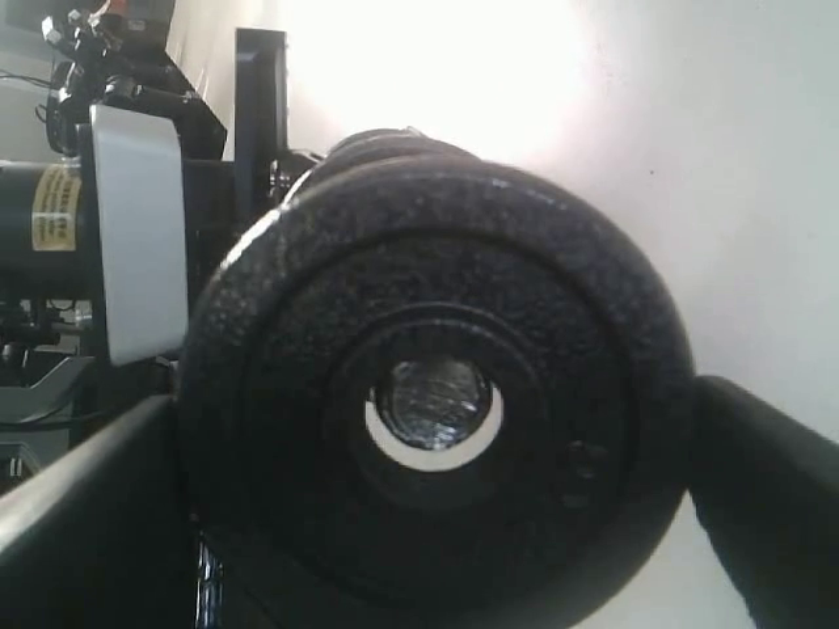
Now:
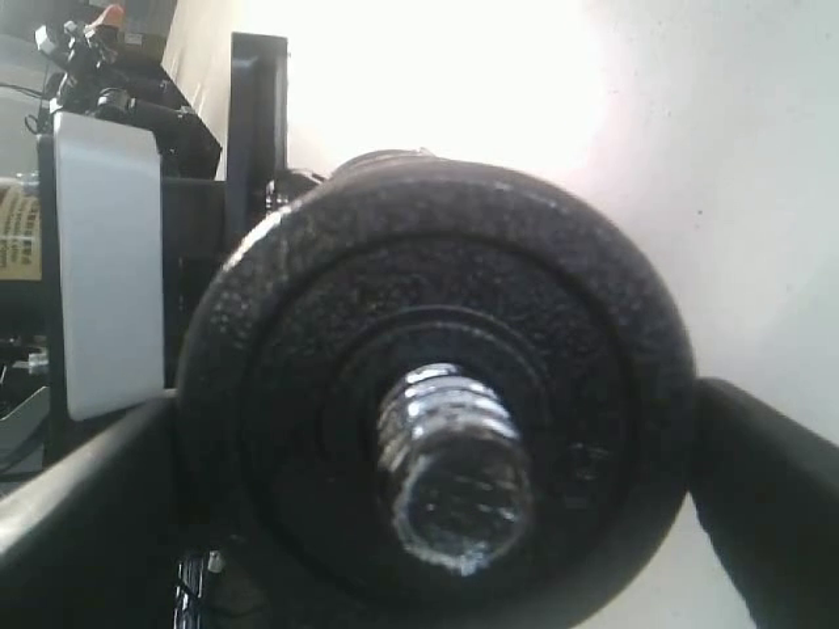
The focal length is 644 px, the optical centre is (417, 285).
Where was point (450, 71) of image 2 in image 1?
[434, 50]
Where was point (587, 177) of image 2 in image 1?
[557, 145]
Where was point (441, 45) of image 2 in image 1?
[425, 25]
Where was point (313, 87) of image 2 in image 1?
[308, 70]
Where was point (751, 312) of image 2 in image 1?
[693, 258]
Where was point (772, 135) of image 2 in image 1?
[712, 99]
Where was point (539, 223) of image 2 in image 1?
moved
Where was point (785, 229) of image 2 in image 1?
[721, 183]
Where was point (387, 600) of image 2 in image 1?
moved
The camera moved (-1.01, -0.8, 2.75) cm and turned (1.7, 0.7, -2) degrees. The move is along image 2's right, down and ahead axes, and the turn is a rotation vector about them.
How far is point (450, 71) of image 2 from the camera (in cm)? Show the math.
Same point in image 1: (434, 50)
Lens distortion: small
Without the rotation = (434, 50) rotated by (-1.7, -0.7, 2) degrees = (434, 72)
Disparity in x = 434 - 450 = -16 px
Pixels from centre = 434 - 417 = 17 px
Depth = (focal length * move right - pixels from centre * move ahead) / disparity = (644 * (-1.01) - 17 * 2.75) / (-16) = (-650.44 - 46.75) / (-16) = -697.19 / (-16) = 43.6 cm
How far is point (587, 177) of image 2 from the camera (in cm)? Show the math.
Same point in image 1: (557, 145)
Lens distortion: small
Without the rotation = (557, 145) rotated by (-1.7, -0.7, 2) degrees = (552, 170)
Disparity in x = 552 - 587 = -35 px
Pixels from centre = 552 - 417 = 135 px
Depth = (focal length * move right - pixels from centre * move ahead) / disparity = (644 * (-1.01) - 135 * 2.75) / (-35) = (-650.44 - 371.25) / (-35) = -1021.69 / (-35) = 29.2 cm
